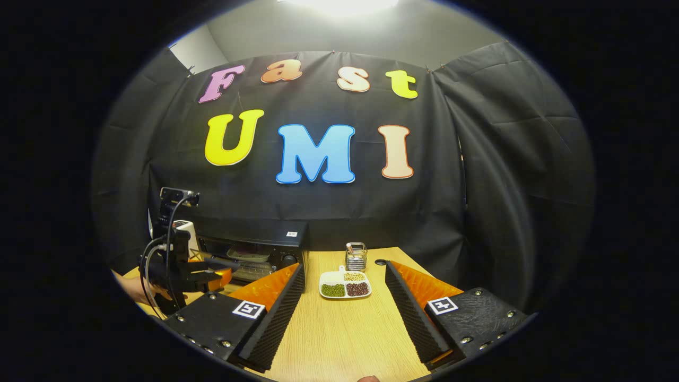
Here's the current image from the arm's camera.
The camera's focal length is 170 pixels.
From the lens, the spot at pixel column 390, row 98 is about 68.7 centimeters away.
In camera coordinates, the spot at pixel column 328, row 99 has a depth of 64.9 centimeters.
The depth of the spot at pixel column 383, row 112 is 68.2 centimeters.
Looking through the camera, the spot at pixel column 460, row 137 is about 67.4 centimeters away.
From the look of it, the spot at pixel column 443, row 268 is 70.6 centimeters from the camera.
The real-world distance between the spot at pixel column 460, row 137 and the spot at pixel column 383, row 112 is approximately 43.4 centimeters.
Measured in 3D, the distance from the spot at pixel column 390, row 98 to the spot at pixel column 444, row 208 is 66.5 centimeters.
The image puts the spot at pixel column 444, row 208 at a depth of 71.4 centimeters.
